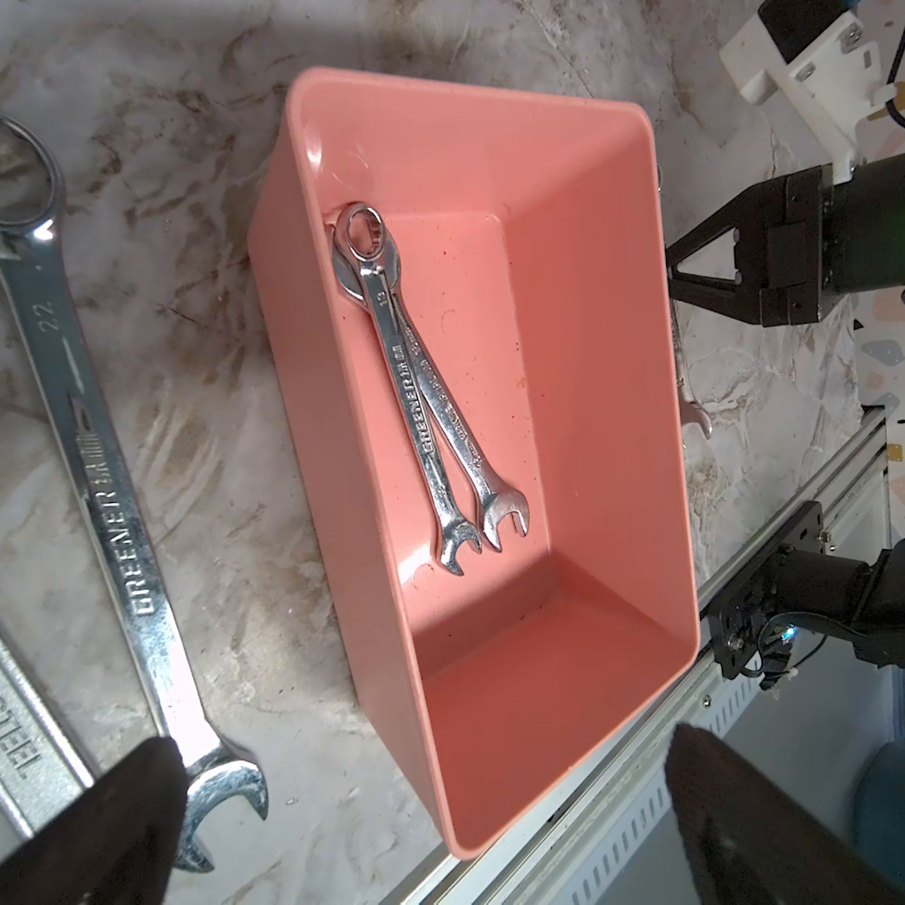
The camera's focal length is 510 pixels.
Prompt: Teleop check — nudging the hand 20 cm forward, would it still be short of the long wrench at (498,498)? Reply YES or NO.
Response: NO

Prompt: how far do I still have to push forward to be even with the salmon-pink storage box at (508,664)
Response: approximately 13.0 cm

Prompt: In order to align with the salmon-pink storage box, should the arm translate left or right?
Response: right

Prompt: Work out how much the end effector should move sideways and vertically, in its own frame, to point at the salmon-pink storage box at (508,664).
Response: 4.2 cm to the right and 11.6 cm down

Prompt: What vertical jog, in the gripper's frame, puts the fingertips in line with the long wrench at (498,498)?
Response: 4.8 cm down

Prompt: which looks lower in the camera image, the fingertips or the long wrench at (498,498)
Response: the fingertips

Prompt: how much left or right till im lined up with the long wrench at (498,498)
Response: 3.8 cm to the right

